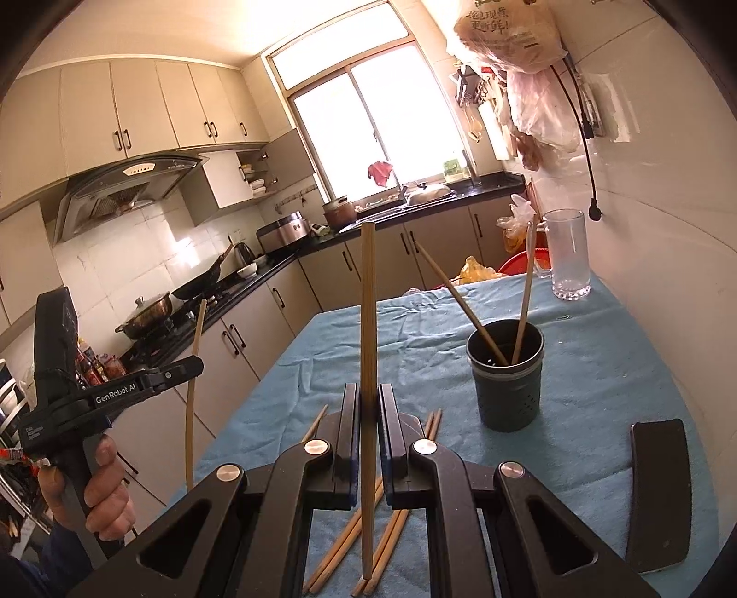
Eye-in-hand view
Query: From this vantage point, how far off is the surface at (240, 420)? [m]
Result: 0.464 m, roughly.
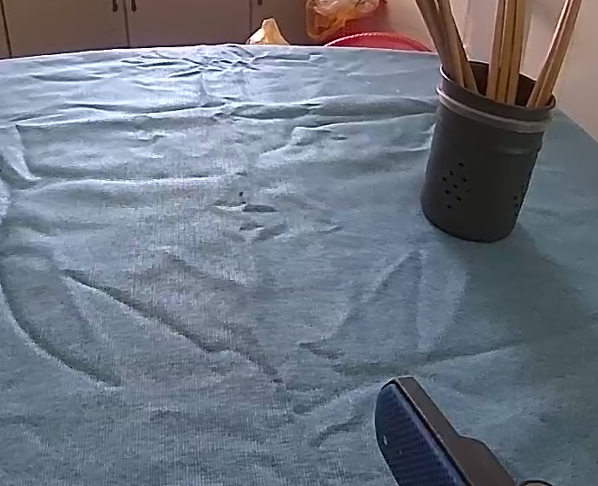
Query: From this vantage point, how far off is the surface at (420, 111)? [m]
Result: 0.519 m, roughly.
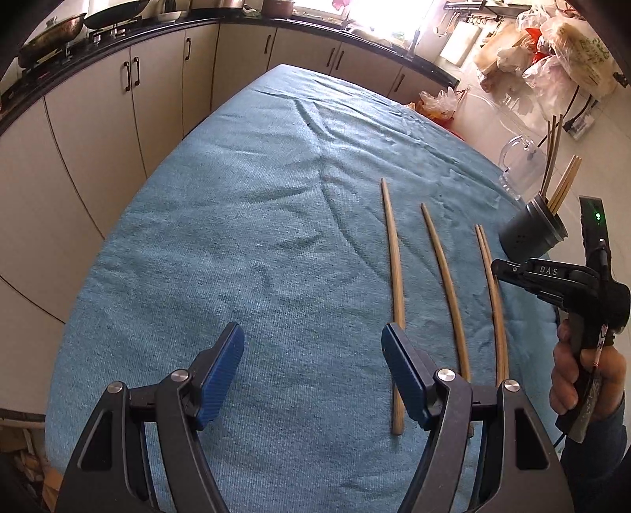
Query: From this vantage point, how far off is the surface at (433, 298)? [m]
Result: 0.189 m, roughly.
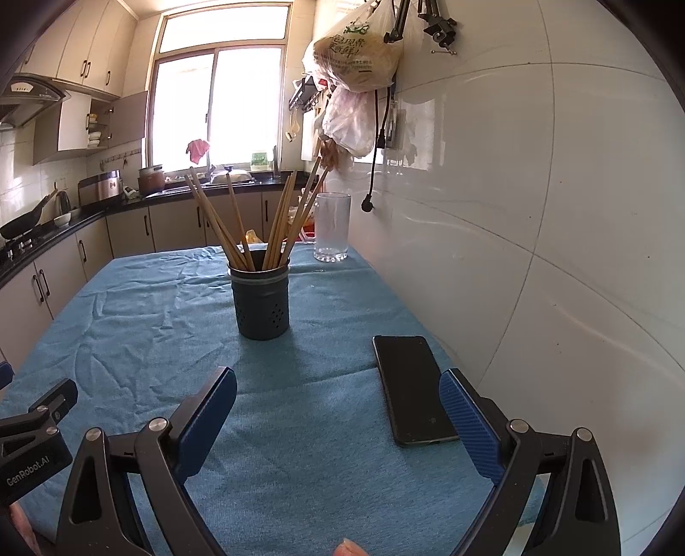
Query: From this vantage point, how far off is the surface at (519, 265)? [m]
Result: 0.326 m, roughly.
